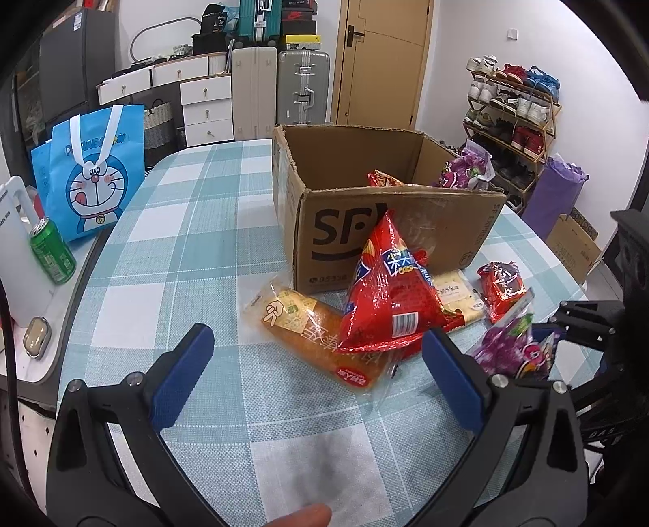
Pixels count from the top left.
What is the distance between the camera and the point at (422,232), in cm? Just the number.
24.8
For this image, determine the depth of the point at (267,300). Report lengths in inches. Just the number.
8.6
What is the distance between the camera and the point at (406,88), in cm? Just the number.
261.2
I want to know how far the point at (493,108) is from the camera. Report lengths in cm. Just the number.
151.3
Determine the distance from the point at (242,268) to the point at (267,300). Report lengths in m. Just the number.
0.110
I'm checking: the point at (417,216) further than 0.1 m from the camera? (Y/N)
Y
